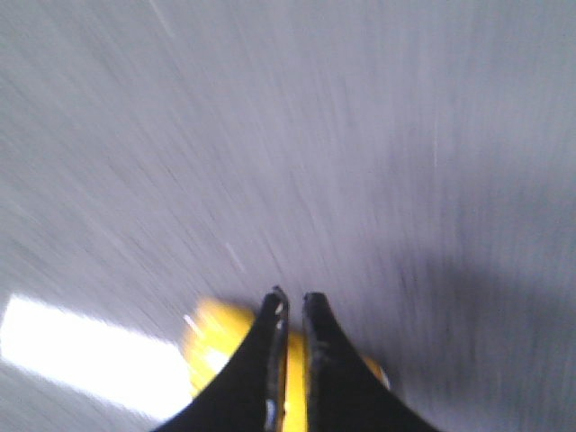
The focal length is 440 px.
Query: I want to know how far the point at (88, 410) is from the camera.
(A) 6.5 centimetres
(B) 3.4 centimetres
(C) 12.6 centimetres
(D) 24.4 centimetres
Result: (D)
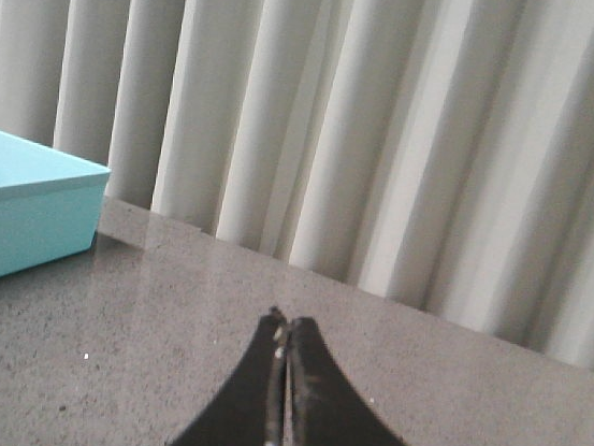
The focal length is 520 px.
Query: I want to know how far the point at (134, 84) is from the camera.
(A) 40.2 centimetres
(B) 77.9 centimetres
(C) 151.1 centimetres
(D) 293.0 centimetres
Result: (B)
